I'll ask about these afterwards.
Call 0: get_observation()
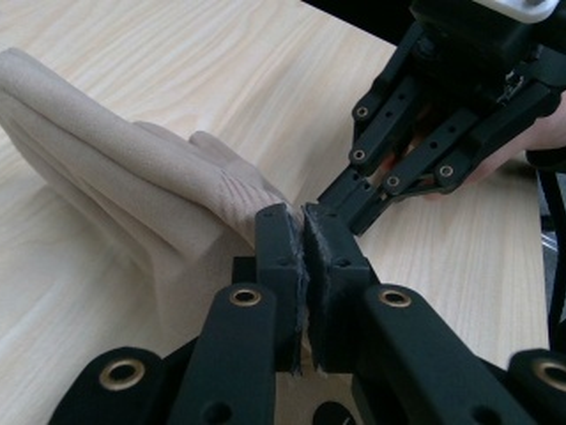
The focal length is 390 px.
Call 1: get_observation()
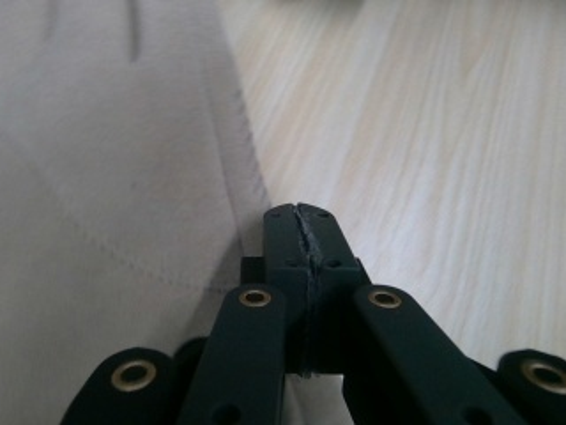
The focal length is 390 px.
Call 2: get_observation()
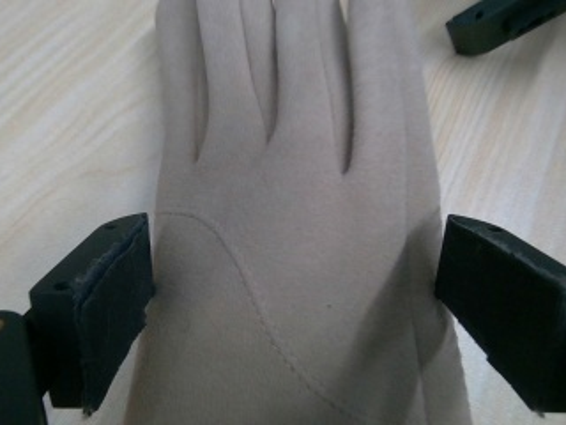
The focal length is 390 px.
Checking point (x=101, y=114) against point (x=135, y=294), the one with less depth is point (x=135, y=294).
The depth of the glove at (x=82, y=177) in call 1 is 12 cm.
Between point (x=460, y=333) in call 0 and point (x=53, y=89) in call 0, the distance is 21 cm.
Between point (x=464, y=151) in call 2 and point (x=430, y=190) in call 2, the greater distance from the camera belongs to point (x=464, y=151) in call 2.
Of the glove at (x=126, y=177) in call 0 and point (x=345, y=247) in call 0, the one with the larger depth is the glove at (x=126, y=177) in call 0.
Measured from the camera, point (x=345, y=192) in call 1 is 14 cm away.
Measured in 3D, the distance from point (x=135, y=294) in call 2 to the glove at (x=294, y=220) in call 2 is 5 cm.
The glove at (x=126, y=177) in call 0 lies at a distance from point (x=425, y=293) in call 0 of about 16 cm.
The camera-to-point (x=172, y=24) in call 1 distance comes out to 16 cm.
